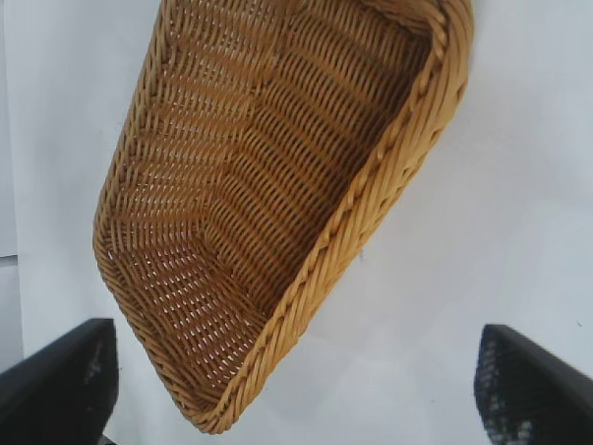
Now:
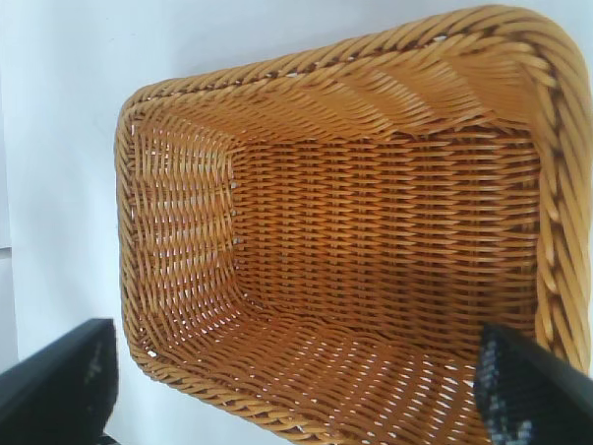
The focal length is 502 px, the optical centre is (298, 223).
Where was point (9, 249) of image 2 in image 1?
[15, 257]
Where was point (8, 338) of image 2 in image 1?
[13, 346]
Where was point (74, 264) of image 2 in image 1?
[78, 272]
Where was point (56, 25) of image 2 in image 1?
[59, 34]
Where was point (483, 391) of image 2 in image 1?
on the gripper
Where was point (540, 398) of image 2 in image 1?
on the gripper
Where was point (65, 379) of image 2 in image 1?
on the gripper
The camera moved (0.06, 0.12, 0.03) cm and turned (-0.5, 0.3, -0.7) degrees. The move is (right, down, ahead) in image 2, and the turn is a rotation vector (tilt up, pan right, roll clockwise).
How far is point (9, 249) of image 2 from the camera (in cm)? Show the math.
In image 1: (15, 257)
Lens distortion: small
Without the rotation = (15, 257) rotated by (0.5, -0.3, 0.7) degrees = (11, 249)
Disparity in x = 11 − 9 = 2 px, too small to triangulate
Depth by eye ≈ 69.3 cm
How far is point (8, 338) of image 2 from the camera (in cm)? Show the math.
In image 1: (13, 346)
Lens distortion: small
Without the rotation = (13, 346) rotated by (0.5, -0.3, 0.7) degrees = (9, 338)
Disparity in x = 9 − 8 = 1 px, too small to triangulate
Depth by eye ≈ 71.9 cm
